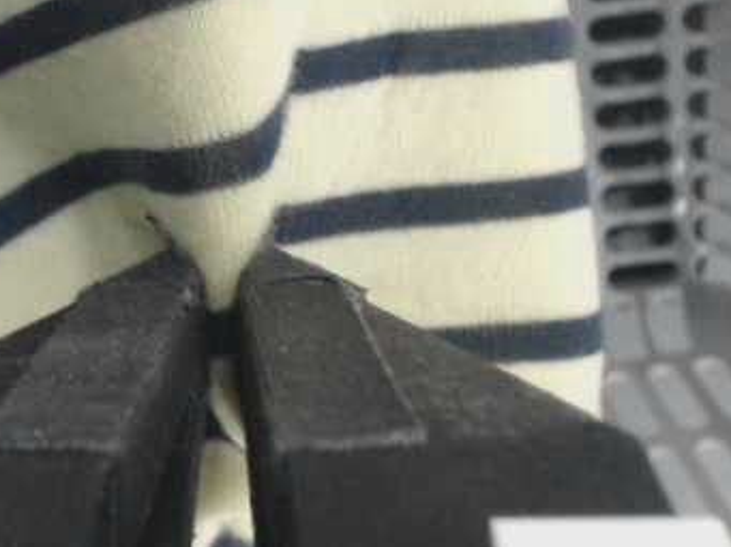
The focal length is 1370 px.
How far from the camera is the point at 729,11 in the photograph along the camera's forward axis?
458 millimetres

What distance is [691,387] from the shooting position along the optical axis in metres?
0.479

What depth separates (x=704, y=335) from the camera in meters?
0.498

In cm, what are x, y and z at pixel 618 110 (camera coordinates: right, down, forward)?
(8.8, -5.7, 48.4)

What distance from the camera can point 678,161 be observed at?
48.1 cm

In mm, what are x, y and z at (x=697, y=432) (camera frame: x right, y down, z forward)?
(107, 51, 455)

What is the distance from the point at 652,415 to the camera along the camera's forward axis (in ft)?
1.552

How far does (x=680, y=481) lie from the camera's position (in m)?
0.444

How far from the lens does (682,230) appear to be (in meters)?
0.493

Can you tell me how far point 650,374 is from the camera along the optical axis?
0.491m

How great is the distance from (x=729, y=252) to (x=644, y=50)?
0.083 m

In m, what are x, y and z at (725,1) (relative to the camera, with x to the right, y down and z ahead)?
(0.118, -0.090, 0.456)

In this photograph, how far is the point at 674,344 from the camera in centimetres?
50.0
